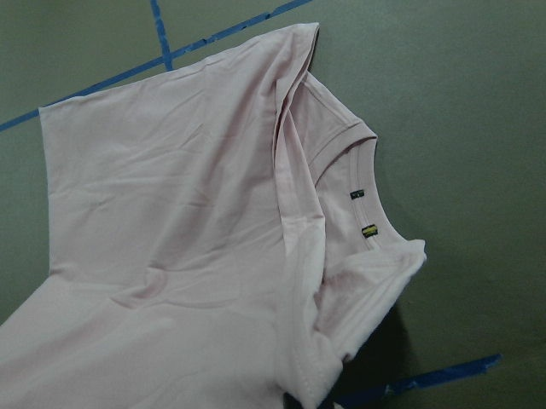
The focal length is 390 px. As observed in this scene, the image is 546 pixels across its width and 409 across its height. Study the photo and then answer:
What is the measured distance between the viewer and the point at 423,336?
319 millimetres

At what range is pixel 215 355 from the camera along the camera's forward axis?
0.320m

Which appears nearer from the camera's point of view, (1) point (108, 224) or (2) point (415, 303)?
(2) point (415, 303)

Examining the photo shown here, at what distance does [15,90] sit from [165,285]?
0.343 meters

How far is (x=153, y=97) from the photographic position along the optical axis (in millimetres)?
449

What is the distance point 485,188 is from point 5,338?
1.528 feet

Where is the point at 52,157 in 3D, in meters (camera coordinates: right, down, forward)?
(-0.259, -0.054, 0.460)

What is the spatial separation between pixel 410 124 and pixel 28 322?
1.369 feet

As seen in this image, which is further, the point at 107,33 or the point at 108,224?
the point at 107,33

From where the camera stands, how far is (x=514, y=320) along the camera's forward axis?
1.006 feet

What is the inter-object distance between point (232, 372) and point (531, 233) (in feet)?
0.870

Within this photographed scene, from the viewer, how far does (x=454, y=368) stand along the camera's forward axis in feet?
1.008

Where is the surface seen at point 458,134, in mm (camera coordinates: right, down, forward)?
(167, -63, 357)

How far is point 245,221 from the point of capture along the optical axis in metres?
0.381

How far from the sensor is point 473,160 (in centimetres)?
34.7

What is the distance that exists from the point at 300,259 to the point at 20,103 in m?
0.421

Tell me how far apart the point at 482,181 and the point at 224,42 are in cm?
30.7

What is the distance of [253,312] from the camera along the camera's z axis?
33.2 centimetres

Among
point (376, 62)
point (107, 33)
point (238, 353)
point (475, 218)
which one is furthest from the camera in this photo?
point (107, 33)

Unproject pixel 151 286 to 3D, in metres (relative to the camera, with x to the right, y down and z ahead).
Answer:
(-0.118, 0.081, 0.380)

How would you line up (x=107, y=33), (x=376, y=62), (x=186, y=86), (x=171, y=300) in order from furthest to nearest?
(x=107, y=33)
(x=186, y=86)
(x=376, y=62)
(x=171, y=300)

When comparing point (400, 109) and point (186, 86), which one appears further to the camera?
point (186, 86)

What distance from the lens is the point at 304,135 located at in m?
0.387
